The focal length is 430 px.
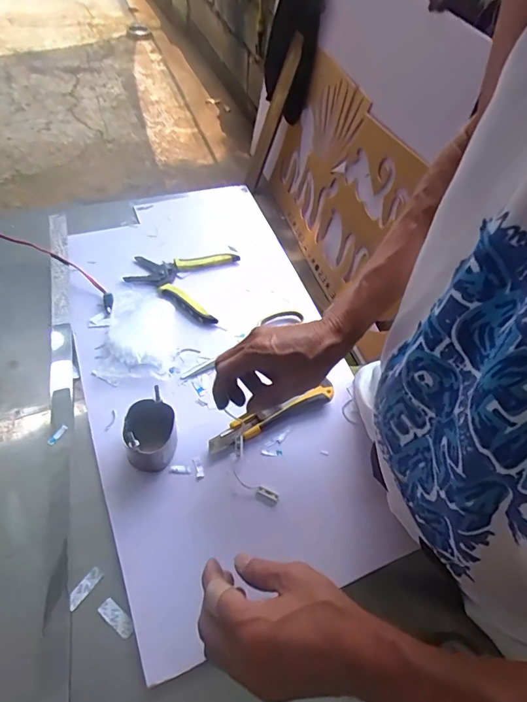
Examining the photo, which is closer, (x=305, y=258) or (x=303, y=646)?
(x=303, y=646)

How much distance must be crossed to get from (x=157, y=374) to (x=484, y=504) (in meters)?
0.401

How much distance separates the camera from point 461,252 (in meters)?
0.284

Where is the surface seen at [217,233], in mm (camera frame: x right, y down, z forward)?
(-78, -199, 719)

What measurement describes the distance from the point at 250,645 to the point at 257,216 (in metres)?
0.647

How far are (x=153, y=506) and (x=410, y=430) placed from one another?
28.4cm

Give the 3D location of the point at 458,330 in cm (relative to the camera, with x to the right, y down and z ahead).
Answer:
(11.8, -1.3, 26.0)

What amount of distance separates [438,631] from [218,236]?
60.3cm

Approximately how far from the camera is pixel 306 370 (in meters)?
0.405

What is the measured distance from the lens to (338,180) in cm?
162.4

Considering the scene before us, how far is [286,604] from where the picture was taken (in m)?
0.297

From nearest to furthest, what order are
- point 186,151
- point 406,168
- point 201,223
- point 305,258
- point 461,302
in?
point 461,302 < point 201,223 < point 406,168 < point 305,258 < point 186,151

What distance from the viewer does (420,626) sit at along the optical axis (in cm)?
43.0

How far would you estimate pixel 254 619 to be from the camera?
11.23 inches

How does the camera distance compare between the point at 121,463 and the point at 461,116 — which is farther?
the point at 461,116

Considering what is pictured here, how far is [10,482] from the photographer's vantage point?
0.464 meters

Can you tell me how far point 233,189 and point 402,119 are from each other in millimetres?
1395

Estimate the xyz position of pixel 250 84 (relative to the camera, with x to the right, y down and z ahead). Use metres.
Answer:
(-0.068, -1.347, 2.160)

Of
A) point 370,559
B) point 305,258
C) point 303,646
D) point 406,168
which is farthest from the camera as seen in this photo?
point 305,258

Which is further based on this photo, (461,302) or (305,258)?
(305,258)

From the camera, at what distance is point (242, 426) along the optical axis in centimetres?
50.2

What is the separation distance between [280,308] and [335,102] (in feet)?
4.050

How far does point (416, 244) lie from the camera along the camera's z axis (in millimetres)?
400
